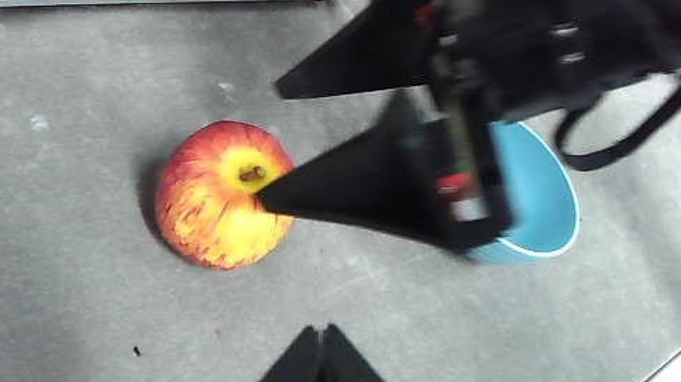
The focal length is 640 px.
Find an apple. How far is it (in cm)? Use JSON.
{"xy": [213, 219], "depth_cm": 31.2}
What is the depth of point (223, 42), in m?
0.450
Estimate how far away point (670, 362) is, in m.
0.512
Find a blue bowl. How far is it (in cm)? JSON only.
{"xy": [539, 186], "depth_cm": 48.1}
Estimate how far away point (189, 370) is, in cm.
32.2
